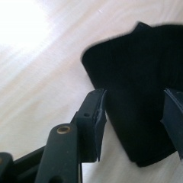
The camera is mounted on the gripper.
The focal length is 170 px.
Prompt: From where this photo was taken, how far away is pixel [164, 127] (m)? Answer in JSON.
Response: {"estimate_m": 0.094}

Prompt: Along the viewing direction, how far away is pixel [30, 125] (m)? Answer in JSON.
Response: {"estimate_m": 0.132}

Prompt: Need depth of pixel [166, 159] from the camera. Report lengths in m. Answer in JSON.
Response: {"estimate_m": 0.096}

Prompt: What's the z-distance of pixel [113, 162] from the camera (m)? Answer in JSON.
Response: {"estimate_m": 0.111}

Prompt: Would you say pixel [62, 109] sits under 0.3 m away from the camera? Answer in JSON.
Response: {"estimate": true}

Prompt: Tell me how far it is between pixel [164, 127] and pixel [62, 109]. Report lengths in m. Answer in JSON.
Response: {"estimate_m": 0.077}

Prompt: Pixel [15, 24] to pixel [166, 159], how far (m)? Answer in JSON.
Response: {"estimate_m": 0.180}

Prompt: Can you tell how far pixel [15, 24] is from the camera (m)? Answer in JSON.
Response: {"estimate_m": 0.176}

